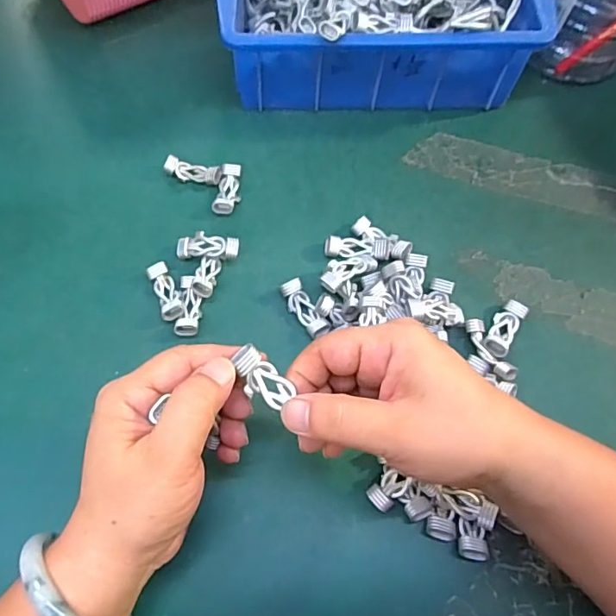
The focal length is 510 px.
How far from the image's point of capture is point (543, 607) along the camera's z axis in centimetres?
28.3

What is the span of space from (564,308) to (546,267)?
3.2cm

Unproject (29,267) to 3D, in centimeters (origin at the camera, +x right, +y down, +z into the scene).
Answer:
(-20.3, -2.9, 35.4)

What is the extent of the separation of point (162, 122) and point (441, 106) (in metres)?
0.231

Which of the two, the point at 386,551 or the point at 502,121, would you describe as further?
the point at 502,121

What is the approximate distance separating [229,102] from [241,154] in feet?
0.187

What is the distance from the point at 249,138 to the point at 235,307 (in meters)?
0.154

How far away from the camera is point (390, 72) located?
40.3cm

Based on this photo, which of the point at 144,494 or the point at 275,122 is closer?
the point at 144,494

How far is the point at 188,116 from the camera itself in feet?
1.392

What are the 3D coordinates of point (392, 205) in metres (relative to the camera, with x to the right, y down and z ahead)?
(0.062, -0.078, 0.395)

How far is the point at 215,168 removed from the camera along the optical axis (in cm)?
39.3

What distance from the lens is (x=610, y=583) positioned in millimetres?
241

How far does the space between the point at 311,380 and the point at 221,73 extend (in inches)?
12.58

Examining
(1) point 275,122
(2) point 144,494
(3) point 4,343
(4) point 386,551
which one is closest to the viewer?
(2) point 144,494

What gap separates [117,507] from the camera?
20.6 centimetres

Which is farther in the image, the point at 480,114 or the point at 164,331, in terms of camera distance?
the point at 480,114

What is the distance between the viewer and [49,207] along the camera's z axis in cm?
37.7

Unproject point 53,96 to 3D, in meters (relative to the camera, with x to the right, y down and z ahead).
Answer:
(-0.223, -0.185, 0.428)

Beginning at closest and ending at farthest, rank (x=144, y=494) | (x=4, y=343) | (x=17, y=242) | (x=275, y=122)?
(x=144, y=494), (x=4, y=343), (x=17, y=242), (x=275, y=122)

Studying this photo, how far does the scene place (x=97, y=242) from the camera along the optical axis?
36.5 cm

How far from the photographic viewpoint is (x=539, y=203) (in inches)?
15.77

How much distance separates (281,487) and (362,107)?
30.8 cm
